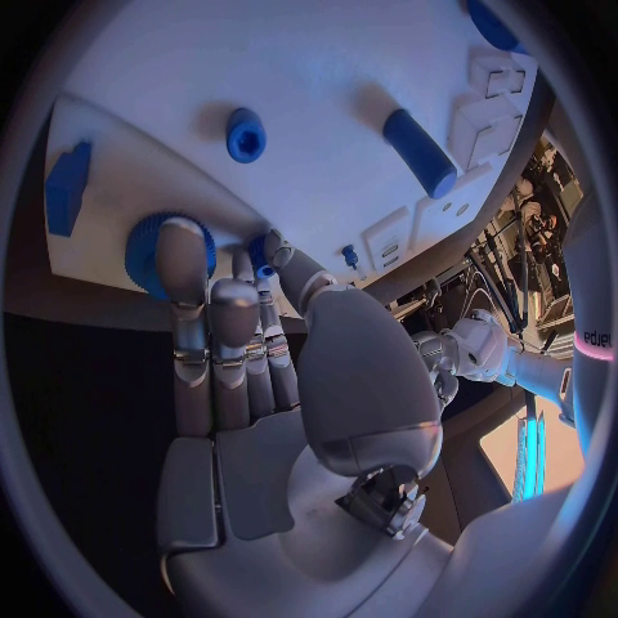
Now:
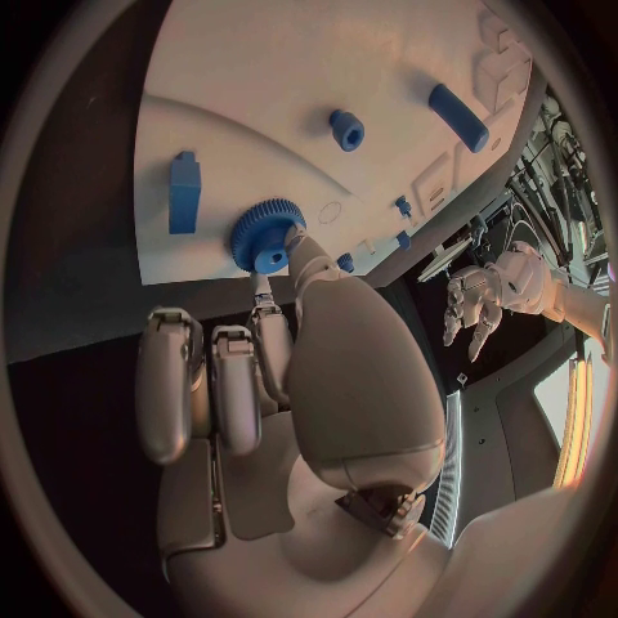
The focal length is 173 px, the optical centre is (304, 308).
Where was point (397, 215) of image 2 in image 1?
[342, 265]
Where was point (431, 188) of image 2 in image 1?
[385, 243]
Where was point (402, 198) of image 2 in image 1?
[349, 248]
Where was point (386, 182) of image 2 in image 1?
[328, 224]
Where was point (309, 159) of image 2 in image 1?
[206, 170]
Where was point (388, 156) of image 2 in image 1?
[326, 190]
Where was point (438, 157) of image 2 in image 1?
[396, 210]
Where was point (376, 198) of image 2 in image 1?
[315, 241]
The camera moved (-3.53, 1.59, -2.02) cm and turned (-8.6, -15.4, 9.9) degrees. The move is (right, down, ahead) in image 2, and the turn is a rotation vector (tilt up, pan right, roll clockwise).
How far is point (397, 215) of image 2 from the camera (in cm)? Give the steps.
Match in image 1: (342, 265)
Lens distortion: too large to triangulate
Estimated depth ~ 20.0 cm
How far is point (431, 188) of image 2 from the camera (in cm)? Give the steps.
Match in image 1: (385, 243)
Lens distortion: too large to triangulate
Estimated depth ~ 15.7 cm
